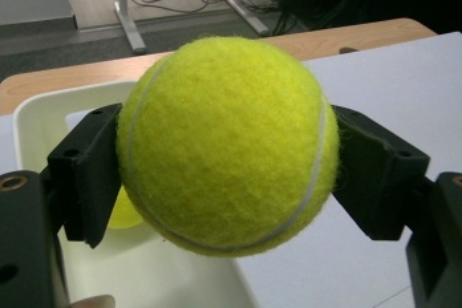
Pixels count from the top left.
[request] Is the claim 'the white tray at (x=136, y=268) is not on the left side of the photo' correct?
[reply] no
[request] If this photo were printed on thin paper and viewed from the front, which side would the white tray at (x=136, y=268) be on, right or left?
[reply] left
